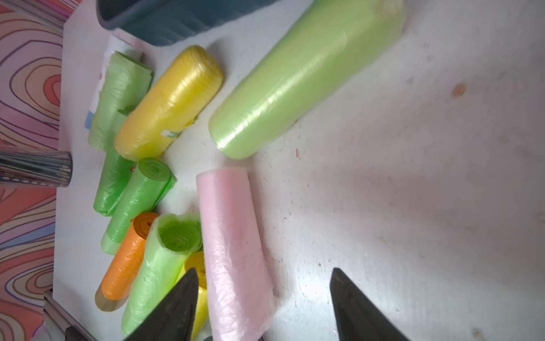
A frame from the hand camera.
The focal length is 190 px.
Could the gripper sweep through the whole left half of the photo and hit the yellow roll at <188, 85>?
Yes.
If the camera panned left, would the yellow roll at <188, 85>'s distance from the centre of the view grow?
No.
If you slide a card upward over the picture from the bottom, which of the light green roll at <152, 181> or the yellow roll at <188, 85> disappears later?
The yellow roll.
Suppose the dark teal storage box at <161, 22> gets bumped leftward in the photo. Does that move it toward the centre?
No.
